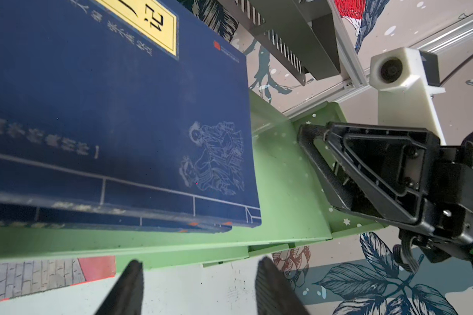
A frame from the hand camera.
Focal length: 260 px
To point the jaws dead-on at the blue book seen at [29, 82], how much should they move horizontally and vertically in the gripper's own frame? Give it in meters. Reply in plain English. To center the blue book seen at [29, 82] on the tool axis, the gripper moves 0.057m left and 0.060m up.
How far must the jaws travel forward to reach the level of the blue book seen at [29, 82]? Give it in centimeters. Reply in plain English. The approach depth from the fingertips to the blue book seen at [29, 82] is about 2.2cm.
